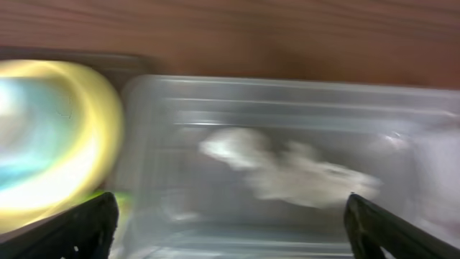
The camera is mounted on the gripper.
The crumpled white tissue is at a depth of 276 mm.
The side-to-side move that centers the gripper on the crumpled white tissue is 70 mm right.
